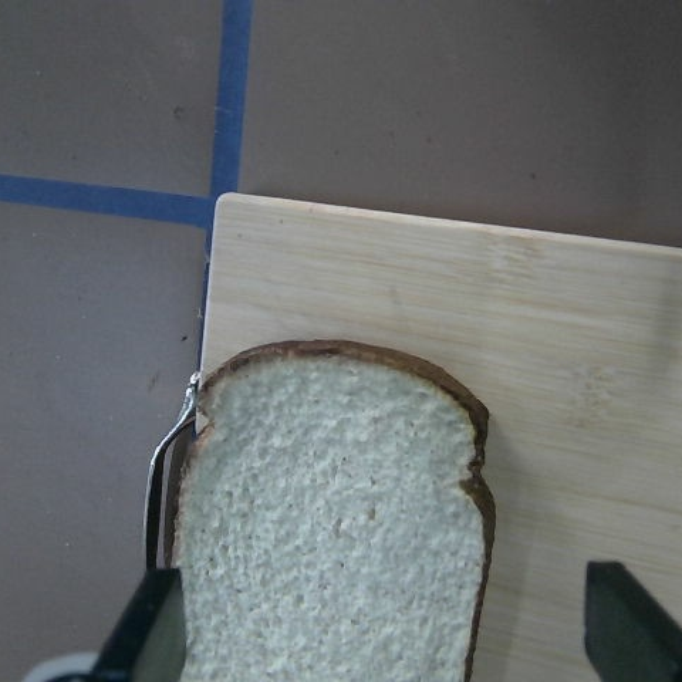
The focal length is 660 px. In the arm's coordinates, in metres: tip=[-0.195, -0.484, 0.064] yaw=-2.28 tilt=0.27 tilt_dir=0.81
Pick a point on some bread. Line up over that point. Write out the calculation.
Bread: at (333, 546)
Spot straight below the gripper: (405, 521)
Offset right in the image ≈ -0.024 m
Offset up in the image ≈ -0.011 m
Image right, in the arm's axes = (cos(yaw), sin(yaw)) = (cos(-2.28), sin(-2.28)) = (-0.651, -0.759)
Image up, in the arm's axes = (-sin(yaw), cos(yaw)) = (0.759, -0.651)
Move = offset right × image right + offset up × image up = -0.024 × (-0.651, -0.759) + (-0.011) × (0.759, -0.651) = (0.007, 0.025) m
New position = tip + move = (-0.195, -0.484) + (0.007, 0.025) = (-0.188, -0.459) m
Length of the move = √(0.007² + 0.025²) = 0.026 m
Lined up before the move (within 0.02 m)? 0.026 ≥ 0.02, so no
